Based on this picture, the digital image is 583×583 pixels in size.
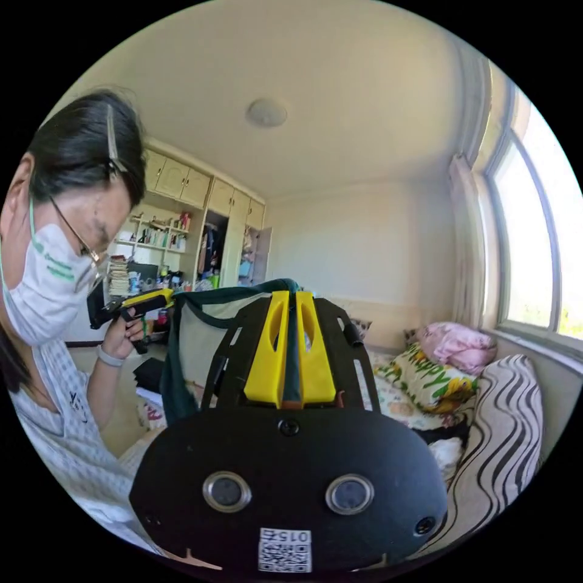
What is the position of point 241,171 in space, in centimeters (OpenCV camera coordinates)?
(-83.1, -196.8, 219.9)

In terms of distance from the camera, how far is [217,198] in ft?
7.466

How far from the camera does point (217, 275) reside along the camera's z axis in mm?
2649

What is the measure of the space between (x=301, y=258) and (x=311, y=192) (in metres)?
1.231

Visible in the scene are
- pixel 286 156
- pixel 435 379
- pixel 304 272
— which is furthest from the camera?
pixel 304 272

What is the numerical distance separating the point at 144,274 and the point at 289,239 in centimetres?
237.4

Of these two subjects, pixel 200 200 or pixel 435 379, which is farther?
pixel 200 200

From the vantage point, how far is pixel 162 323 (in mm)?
2187

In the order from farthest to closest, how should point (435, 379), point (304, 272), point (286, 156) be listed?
1. point (304, 272)
2. point (286, 156)
3. point (435, 379)

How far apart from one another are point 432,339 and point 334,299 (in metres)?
1.478

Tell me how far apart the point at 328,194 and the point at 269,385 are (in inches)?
121.57

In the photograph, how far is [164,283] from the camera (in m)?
2.065

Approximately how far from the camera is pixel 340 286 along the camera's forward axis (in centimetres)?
242.9

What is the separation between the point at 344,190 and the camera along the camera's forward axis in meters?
2.396

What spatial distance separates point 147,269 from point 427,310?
3814 mm

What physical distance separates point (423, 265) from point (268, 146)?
2500mm

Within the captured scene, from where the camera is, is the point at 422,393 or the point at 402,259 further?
the point at 402,259

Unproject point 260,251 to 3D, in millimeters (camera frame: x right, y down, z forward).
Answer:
(-646, -871, 3198)

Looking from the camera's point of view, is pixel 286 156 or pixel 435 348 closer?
pixel 435 348

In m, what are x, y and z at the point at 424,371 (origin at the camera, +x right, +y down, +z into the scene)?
(0.938, 0.541, 0.950)

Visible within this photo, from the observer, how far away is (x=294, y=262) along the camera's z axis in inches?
111.24

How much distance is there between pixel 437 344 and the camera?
987 mm

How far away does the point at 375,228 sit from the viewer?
216.3cm
